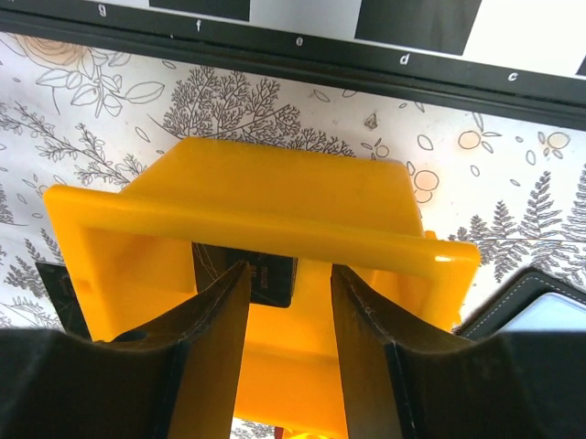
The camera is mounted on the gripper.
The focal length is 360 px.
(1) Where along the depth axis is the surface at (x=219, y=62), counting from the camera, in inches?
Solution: About 5.0 in.
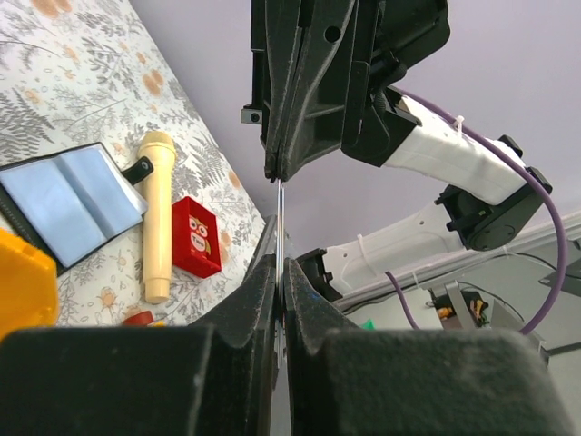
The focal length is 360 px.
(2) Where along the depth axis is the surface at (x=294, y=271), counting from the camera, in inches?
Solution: About 4.9 in.
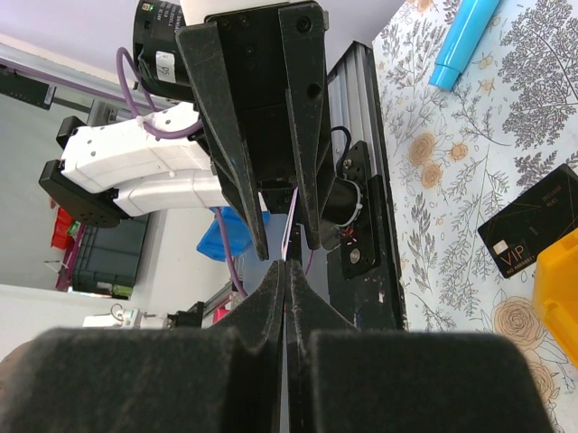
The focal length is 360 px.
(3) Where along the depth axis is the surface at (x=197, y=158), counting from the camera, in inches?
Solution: About 14.2 in.
